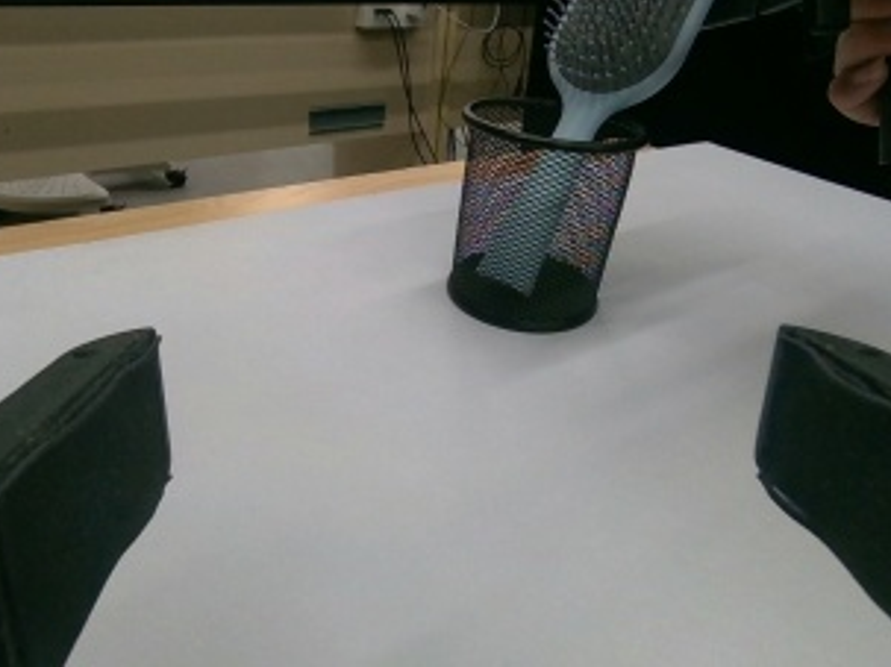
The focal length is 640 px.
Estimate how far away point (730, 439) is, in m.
0.262
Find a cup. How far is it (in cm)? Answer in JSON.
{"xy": [545, 189], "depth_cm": 29.0}
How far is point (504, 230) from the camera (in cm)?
30.9
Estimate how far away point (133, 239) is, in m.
0.393
